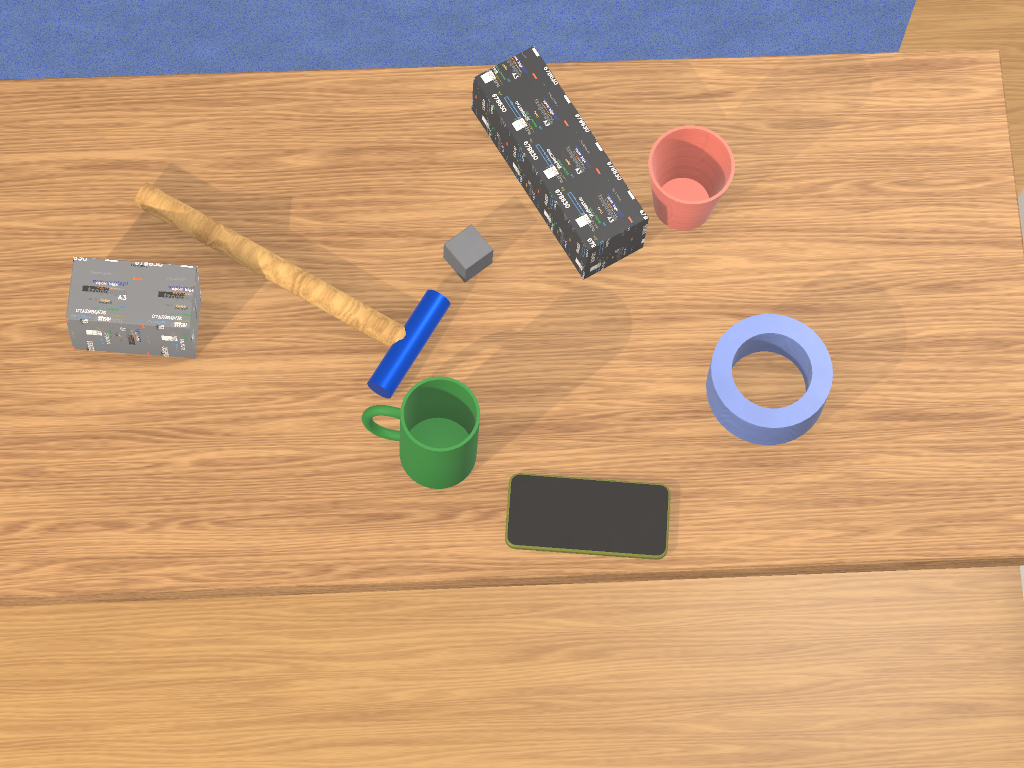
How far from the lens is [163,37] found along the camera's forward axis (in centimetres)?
358.9

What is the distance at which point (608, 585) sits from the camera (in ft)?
11.602

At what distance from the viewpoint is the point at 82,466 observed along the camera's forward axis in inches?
115.26

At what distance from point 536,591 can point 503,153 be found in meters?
0.665

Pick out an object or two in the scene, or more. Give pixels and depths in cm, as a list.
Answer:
- hammer (310,288): 297.4 cm
- mug (433,431): 295.0 cm

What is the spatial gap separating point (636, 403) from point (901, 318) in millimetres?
273

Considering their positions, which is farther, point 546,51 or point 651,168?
point 546,51

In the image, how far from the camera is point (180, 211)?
2.996 meters

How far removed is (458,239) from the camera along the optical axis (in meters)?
2.989

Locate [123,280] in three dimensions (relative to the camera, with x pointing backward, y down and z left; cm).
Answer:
(-291.2, -9.6, 36.1)

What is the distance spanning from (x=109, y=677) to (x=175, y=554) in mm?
613

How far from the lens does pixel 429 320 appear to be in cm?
296.8

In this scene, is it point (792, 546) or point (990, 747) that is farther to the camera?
point (990, 747)

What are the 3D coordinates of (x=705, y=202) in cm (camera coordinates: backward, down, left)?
(-295.1, -17.1, -18.2)

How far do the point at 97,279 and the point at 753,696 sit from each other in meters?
0.985

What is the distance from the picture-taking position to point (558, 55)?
3686 millimetres

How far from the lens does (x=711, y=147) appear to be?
299.4 cm

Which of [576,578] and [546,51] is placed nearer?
[576,578]
